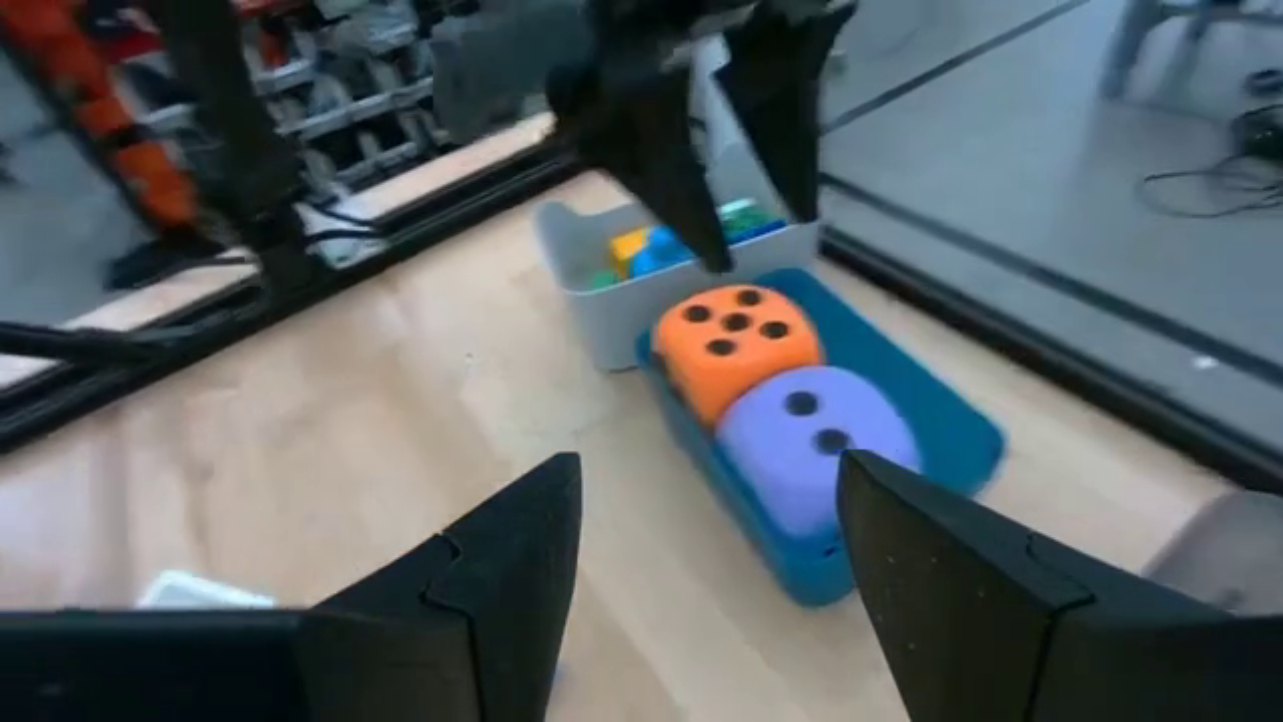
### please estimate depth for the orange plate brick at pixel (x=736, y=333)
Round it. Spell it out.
Thirty-six centimetres.

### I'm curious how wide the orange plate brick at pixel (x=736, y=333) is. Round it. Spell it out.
Eight centimetres.

